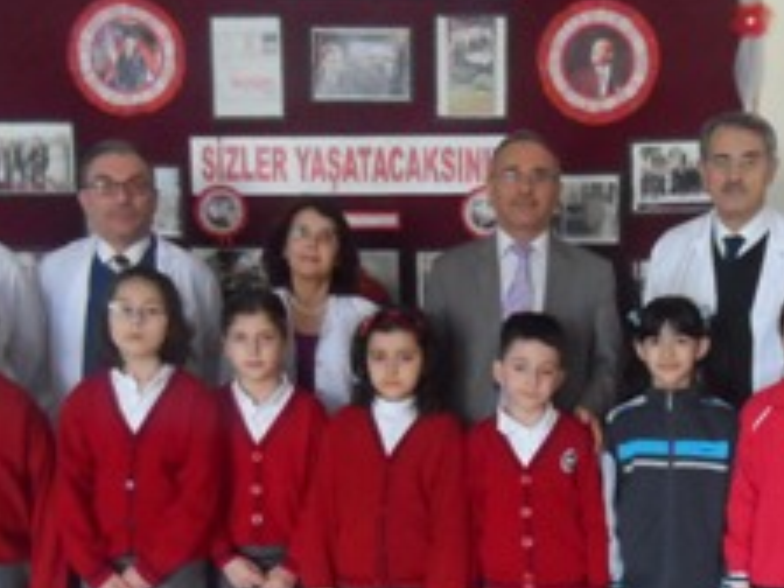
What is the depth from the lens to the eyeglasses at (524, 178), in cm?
267.3
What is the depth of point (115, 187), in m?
2.683
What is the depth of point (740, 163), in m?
2.617
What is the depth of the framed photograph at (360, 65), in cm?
333.5
